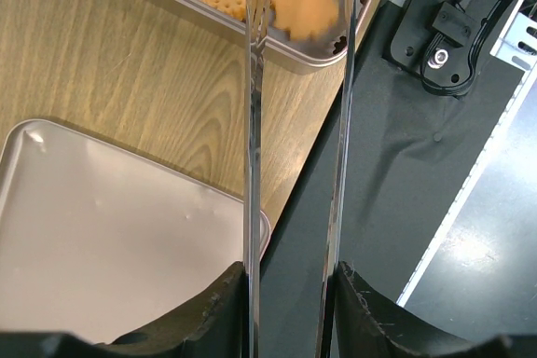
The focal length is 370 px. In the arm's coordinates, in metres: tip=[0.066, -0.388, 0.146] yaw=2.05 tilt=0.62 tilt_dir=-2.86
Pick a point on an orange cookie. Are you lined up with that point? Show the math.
Orange cookie: pixel (305, 17)
Where the gripper would land, going straight down: (267, 201)
Offset right in the picture ~ 0.026 m
Offset up in the picture ~ 0.122 m
Picture right, in the arm's axes = (cos(yaw), sin(yaw)) = (cos(2.05), sin(2.05)) = (-0.461, 0.887)
Picture up, in the arm's axes = (-sin(yaw), cos(yaw)) = (-0.887, -0.461)
Move = offset right * picture right + offset up * picture up = 0.026 * (-0.461, 0.887) + 0.122 * (-0.887, -0.461) = (-0.120, -0.033) m
Target = tip + move = (0.066, -0.388) + (-0.120, -0.033) = (-0.054, -0.421) m
Distance to move = sqrt((-0.120)**2 + (-0.033)**2) = 0.124 m
Lined up (within 0.02 m)? 0.124 >= 0.02, so no
